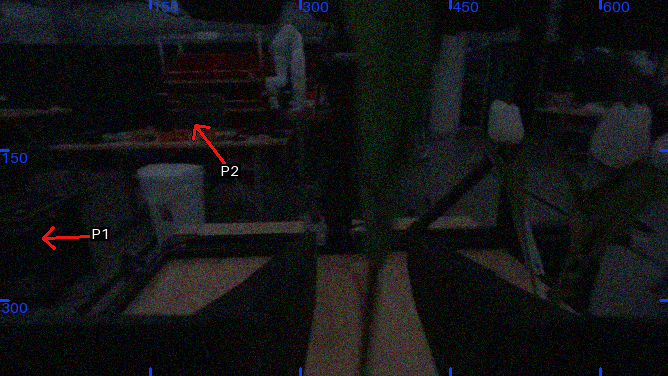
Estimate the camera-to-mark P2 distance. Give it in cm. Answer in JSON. {"value_cm": 343}
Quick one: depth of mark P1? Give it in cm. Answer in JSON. {"value_cm": 196}
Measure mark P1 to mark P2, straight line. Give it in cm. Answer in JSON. {"value_cm": 177}
